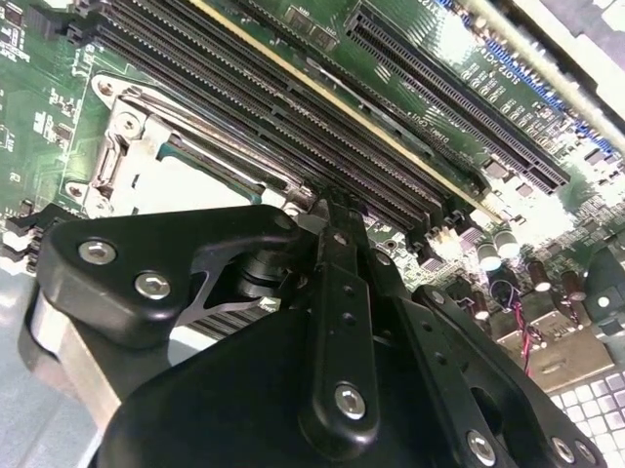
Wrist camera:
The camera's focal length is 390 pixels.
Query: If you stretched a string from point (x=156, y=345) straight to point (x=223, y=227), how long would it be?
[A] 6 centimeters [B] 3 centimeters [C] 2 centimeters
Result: B
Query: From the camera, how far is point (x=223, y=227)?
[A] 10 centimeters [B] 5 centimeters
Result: A
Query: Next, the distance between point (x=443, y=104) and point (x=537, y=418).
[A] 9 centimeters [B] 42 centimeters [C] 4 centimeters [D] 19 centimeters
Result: A
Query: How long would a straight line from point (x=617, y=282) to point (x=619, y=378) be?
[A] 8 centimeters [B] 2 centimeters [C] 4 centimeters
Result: C
